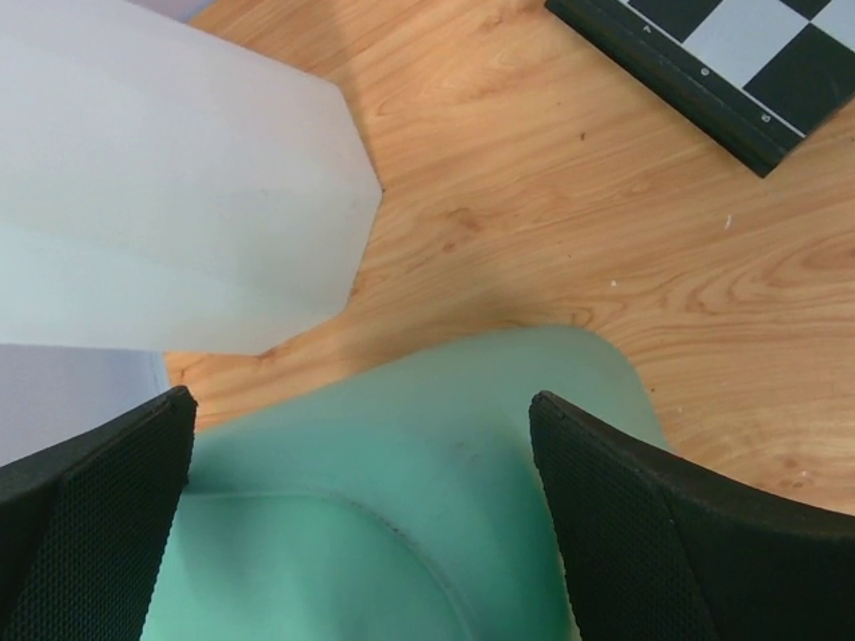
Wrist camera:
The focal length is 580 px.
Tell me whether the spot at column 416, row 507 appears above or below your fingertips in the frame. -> Below
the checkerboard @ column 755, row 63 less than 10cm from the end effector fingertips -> Nope
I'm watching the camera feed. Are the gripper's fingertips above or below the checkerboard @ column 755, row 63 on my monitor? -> Below
